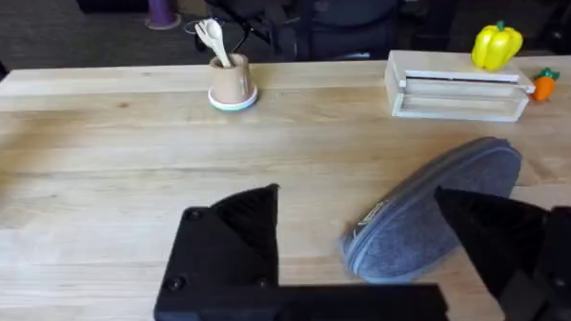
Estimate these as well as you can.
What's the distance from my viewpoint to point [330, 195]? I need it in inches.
roughly 16.3 inches
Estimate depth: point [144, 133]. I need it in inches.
roughly 19.2 inches
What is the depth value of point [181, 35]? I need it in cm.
roughly 213.7 centimeters
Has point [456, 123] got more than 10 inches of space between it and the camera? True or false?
true
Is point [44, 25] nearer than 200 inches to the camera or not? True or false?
true
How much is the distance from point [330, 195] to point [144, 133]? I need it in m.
roughly 0.275 meters
